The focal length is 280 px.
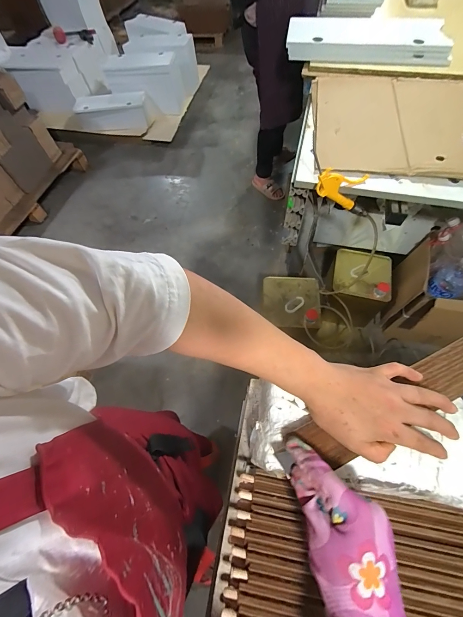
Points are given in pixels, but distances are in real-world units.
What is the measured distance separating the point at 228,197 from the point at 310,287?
3.825 feet

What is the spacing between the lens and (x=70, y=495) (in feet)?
0.571

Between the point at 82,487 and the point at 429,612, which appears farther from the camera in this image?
the point at 429,612

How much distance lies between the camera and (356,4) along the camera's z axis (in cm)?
101.5

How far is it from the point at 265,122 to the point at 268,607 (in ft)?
5.664

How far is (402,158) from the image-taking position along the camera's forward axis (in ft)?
2.400

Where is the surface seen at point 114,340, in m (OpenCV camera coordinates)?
(-0.088, 0.024, 0.211)

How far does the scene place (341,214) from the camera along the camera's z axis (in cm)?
114.0

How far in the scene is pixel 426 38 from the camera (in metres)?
0.966

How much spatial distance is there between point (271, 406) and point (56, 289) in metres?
0.259

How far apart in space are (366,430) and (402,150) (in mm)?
776

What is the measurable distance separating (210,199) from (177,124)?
0.862m

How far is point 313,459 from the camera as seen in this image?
0.267 meters

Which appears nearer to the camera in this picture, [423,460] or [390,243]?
[423,460]

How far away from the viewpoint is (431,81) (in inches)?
34.40

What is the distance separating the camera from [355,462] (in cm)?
30.5

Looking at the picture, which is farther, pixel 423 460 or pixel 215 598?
pixel 215 598

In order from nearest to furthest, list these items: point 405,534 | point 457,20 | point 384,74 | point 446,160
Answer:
point 405,534
point 446,160
point 384,74
point 457,20

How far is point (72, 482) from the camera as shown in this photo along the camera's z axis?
180 mm

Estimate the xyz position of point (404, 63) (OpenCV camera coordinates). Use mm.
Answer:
(564, -798, 917)

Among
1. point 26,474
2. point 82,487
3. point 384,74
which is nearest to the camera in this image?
point 26,474

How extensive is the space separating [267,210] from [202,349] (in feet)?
5.797

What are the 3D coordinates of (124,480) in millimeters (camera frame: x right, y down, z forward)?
(-88, 141, 230)
